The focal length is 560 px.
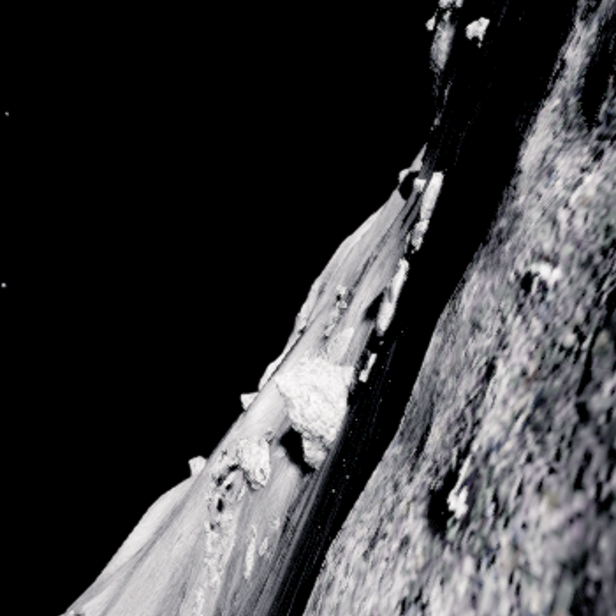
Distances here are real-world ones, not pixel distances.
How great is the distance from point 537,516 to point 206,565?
33006 mm

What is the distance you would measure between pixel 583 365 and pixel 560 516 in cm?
35

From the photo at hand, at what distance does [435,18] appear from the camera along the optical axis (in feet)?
128

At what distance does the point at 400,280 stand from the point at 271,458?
1574 cm

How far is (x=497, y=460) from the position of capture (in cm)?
150

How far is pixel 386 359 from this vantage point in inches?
408

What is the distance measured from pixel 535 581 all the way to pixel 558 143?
152 cm

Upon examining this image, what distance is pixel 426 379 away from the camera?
93.5 inches

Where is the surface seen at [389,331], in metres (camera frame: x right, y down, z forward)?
(1.76, 0.47, 12.76)

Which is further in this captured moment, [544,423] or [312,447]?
[312,447]

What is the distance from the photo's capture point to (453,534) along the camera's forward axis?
152cm

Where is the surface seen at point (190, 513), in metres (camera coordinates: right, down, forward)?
(-10.66, 18.11, 50.92)

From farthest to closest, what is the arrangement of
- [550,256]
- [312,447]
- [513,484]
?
[312,447] → [550,256] → [513,484]

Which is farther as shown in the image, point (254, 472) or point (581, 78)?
point (254, 472)

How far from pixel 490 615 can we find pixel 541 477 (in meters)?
0.30

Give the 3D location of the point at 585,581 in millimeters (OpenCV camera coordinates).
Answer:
(465, 460, 1036)

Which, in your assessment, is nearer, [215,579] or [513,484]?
[513,484]

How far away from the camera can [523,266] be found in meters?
1.84

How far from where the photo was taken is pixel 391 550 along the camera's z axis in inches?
72.1

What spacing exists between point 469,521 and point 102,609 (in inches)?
2804

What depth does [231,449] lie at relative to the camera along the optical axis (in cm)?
3962

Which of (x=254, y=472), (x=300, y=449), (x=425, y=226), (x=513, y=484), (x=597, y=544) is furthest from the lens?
(x=254, y=472)

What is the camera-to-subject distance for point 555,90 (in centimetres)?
238
